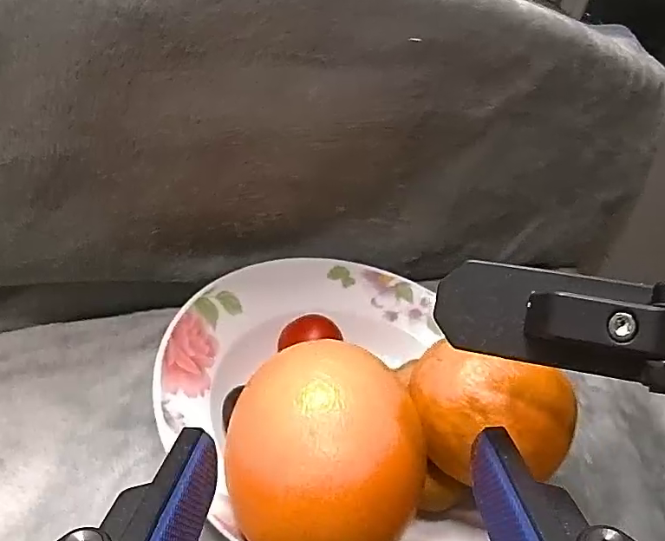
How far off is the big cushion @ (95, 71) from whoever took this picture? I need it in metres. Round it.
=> About 0.17 m.
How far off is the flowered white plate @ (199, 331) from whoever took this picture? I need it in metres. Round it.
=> About 0.23 m.
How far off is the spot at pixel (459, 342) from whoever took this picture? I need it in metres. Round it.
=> About 0.11 m.
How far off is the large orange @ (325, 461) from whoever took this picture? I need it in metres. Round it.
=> About 0.13 m.
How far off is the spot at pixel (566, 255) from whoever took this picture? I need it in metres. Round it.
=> About 0.41 m.
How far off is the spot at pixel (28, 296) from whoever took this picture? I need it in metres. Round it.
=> About 0.23 m.
